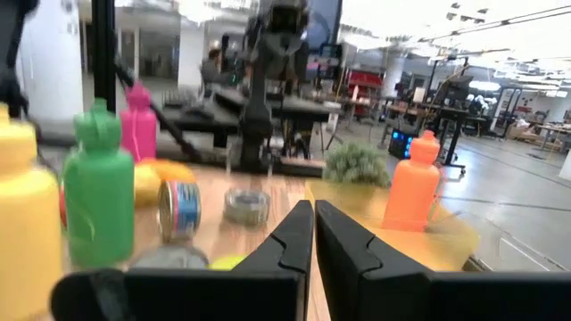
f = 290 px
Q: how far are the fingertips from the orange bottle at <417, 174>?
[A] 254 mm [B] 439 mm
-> B
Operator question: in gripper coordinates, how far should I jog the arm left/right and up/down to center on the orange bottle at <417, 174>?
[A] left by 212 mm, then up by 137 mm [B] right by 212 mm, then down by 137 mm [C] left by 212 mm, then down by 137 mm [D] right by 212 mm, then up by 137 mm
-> B
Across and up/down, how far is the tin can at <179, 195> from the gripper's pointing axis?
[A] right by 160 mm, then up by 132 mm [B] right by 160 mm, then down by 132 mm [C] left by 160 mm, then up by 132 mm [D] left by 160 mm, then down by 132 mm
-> D
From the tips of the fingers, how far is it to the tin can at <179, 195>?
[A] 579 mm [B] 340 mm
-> B
